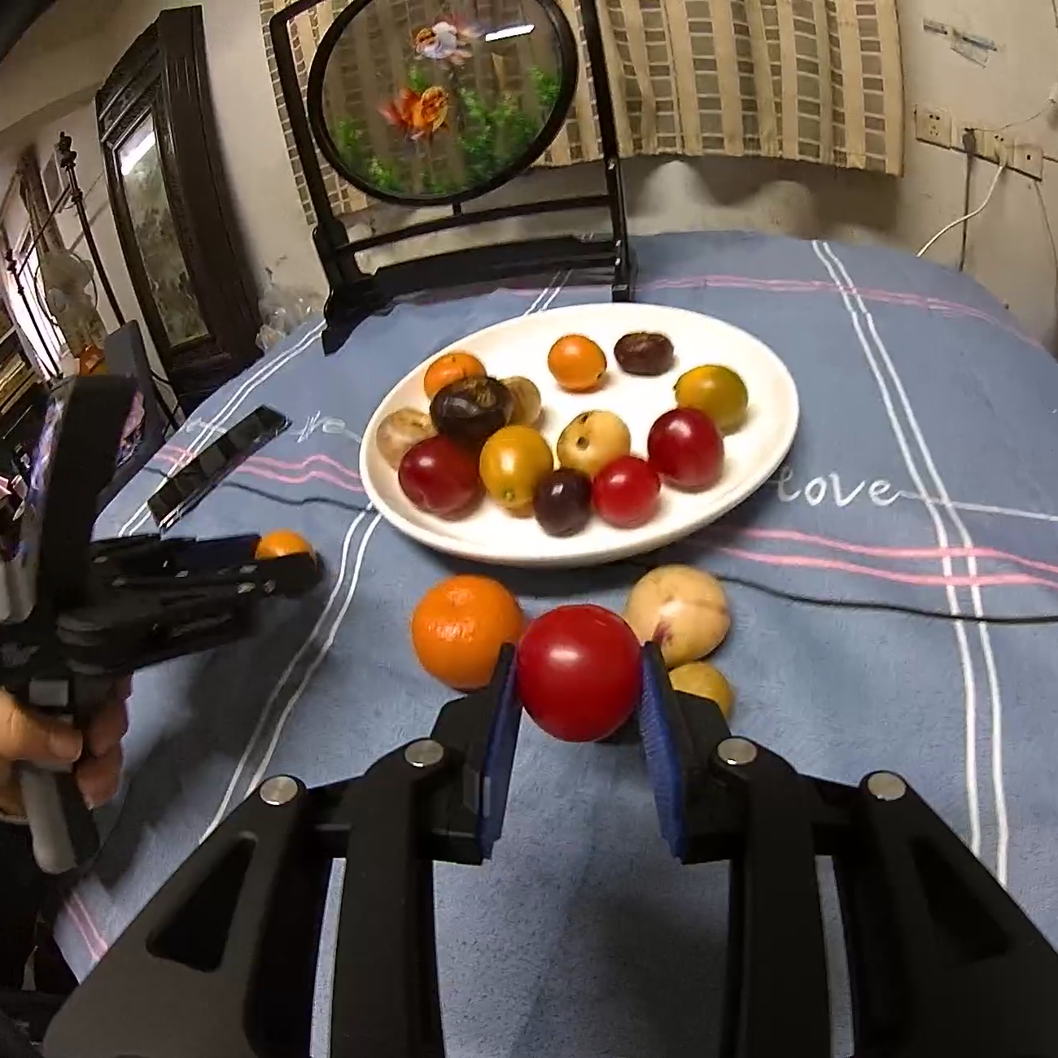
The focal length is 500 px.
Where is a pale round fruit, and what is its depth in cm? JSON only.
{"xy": [684, 623], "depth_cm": 17.5}
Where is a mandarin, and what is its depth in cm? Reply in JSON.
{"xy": [465, 629], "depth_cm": 17.7}
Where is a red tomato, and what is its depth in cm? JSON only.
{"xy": [579, 682], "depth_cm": 10.3}
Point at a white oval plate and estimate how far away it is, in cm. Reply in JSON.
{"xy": [761, 456], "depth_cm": 22.9}
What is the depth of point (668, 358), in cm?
32.2
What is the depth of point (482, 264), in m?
0.483
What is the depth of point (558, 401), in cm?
32.2
